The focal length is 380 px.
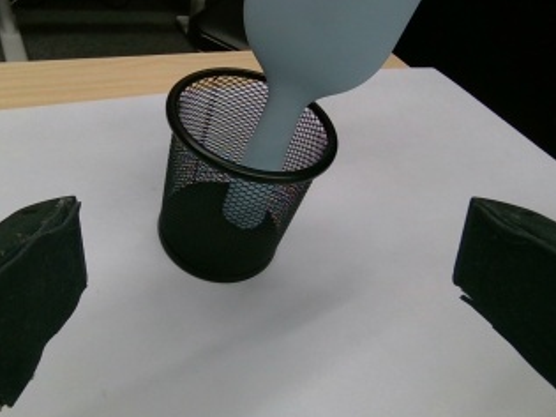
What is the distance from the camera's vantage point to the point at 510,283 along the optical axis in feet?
0.27

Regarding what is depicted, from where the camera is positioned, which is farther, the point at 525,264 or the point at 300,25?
the point at 300,25

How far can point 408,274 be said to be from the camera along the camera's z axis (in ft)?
0.97

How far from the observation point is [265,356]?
220 millimetres

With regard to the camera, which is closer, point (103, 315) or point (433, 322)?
point (103, 315)

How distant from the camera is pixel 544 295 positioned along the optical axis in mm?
75

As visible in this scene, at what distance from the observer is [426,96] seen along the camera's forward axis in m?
0.51

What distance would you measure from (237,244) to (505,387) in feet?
0.65

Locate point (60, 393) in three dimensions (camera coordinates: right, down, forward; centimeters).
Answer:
(-10.4, 8.9, 17.4)

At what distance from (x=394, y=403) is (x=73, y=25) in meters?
1.79

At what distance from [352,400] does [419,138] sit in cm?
30.3

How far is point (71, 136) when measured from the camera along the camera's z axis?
0.920 feet

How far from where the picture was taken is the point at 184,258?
233 mm

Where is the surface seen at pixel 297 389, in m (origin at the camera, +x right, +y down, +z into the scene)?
(0.010, 0.100, 0.213)

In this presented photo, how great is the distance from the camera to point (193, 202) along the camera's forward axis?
0.648 ft

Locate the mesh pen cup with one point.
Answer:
(247, 186)

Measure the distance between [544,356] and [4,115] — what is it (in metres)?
0.34

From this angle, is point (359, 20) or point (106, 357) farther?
point (106, 357)
